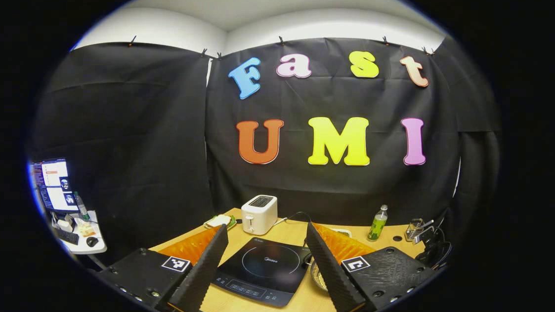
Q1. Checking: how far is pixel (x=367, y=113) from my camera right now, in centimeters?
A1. Maybe 77.7 centimeters.

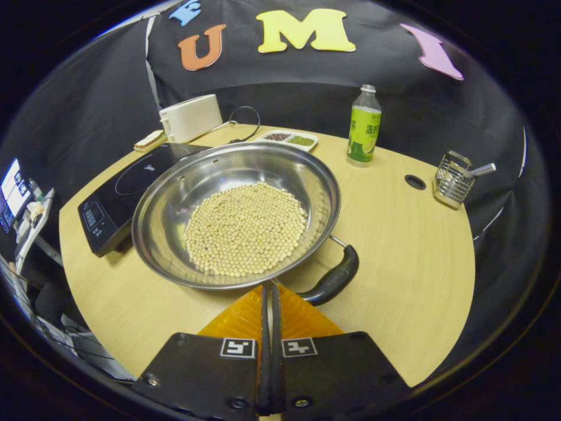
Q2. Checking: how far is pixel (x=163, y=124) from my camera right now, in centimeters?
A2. Maybe 46.8 centimeters.

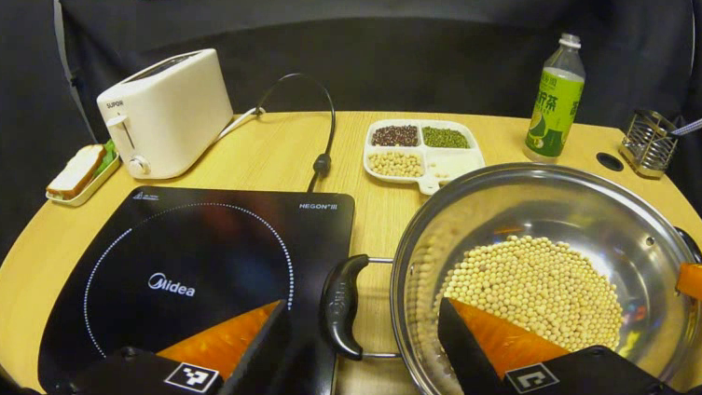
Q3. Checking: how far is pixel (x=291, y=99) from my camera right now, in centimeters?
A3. Maybe 59.6 centimeters.

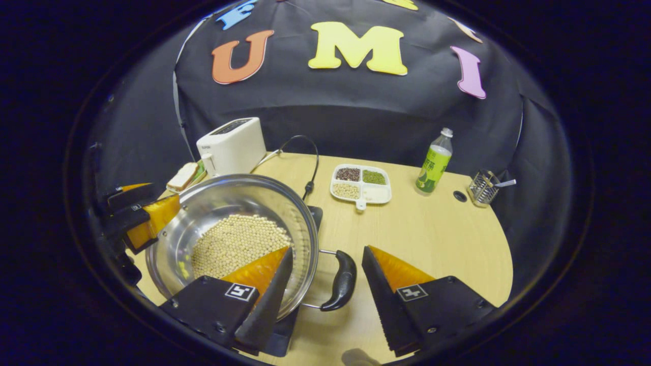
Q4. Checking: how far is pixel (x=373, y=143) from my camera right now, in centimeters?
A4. Maybe 59.1 centimeters.

